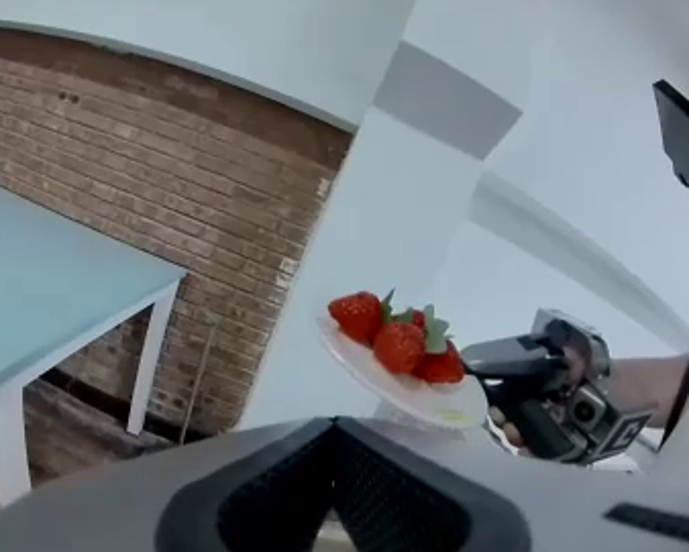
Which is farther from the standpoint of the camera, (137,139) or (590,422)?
(137,139)

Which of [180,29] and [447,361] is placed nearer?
[447,361]

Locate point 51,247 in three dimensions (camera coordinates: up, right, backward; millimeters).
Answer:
(77, -811, -657)

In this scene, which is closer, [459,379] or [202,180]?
[459,379]

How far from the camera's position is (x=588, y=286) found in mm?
1172

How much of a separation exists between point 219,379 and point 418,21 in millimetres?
1366

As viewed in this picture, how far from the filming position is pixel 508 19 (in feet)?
2.31

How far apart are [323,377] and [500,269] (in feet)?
2.45

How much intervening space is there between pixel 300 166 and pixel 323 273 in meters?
0.41

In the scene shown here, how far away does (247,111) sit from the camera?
38.12 inches

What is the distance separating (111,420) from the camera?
3.411 feet

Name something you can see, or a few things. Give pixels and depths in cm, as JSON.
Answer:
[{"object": "plate", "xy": [439, 404], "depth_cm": 16.6}]

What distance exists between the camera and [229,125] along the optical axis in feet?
3.17

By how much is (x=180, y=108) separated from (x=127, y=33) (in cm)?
32.6

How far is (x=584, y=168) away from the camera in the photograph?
1.05 metres

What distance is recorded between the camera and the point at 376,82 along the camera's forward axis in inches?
34.88

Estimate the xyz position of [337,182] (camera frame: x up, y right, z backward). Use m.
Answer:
(0.279, -0.020, -0.890)

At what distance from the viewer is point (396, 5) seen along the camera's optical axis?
837mm
